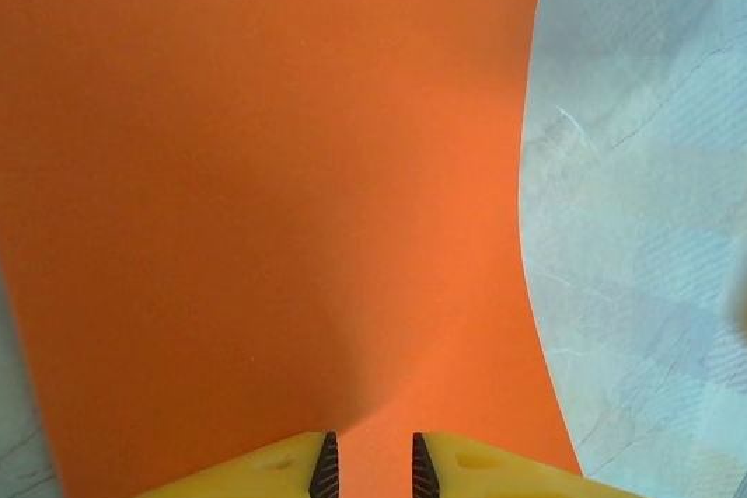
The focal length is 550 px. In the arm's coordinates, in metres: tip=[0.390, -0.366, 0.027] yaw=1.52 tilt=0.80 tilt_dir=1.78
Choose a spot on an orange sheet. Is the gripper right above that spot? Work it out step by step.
Orange sheet: at (241, 124)
Spot straight below the gripper: (345, 442)
Offset right in the image ≈ -0.017 m
Offset up in the image ≈ 0.056 m
Image right, in the arm's axes = (cos(yaw), sin(yaw)) = (cos(1.52), sin(1.52)) = (0.051, 0.999)
Image up, in the arm's axes = (-sin(yaw), cos(yaw)) = (-0.999, 0.051)
Move = offset right · image right + offset up · image up = -0.017 · (0.051, 0.999) + 0.056 · (-0.999, 0.051) = (-0.057, -0.014) m
Target = tip + move = (0.390, -0.366) + (-0.057, -0.014) = (0.333, -0.380) m
Length of the move = √((-0.057)² + (-0.014)²) = 0.059 m
Lined up (within 0.02 m)? 0.059 ≥ 0.02, so no
